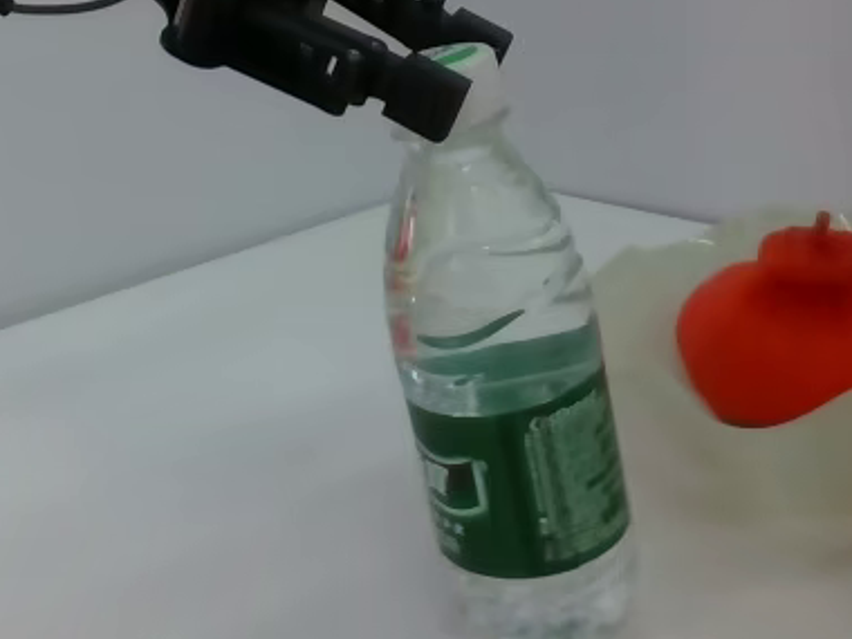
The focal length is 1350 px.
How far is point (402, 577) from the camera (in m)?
0.486
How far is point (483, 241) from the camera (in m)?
0.394
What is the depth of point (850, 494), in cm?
46.6
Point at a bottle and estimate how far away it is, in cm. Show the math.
Location: (489, 290)
Edge pixels: (400, 369), (598, 331)
Span in pixels = √((598 - 400)² + (369 - 331)²) = 202 px
Physical span ≈ 6.0 cm
Distance = focal length × physical span / span in pixels = 1350 × 6.0 / 202 = 40.1 cm
